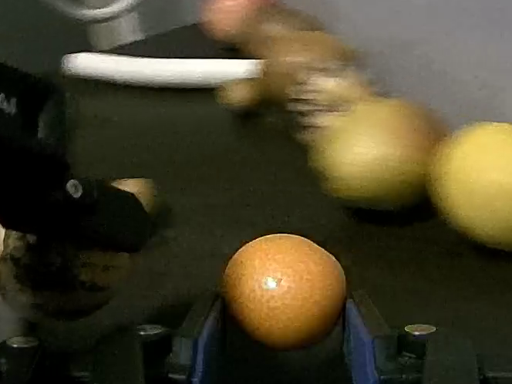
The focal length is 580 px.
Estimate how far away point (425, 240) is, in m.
0.262
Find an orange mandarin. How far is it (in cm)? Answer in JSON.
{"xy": [284, 290], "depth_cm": 13.6}
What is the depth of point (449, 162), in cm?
24.0
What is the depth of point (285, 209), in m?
0.298
